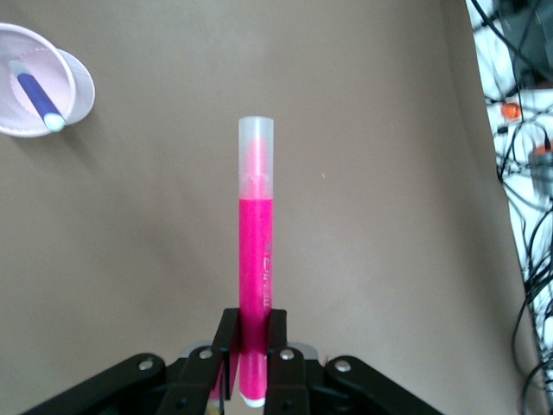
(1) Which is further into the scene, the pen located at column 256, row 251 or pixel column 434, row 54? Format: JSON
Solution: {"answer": "pixel column 434, row 54"}
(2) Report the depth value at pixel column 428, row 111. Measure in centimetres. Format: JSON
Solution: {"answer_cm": 52.0}
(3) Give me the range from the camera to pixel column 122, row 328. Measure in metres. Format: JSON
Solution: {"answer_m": 0.479}
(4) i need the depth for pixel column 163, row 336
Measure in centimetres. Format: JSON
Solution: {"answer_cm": 50.2}
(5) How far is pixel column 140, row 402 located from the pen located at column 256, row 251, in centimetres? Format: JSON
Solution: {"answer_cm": 6.5}
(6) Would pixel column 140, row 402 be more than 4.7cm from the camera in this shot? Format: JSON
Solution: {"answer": true}
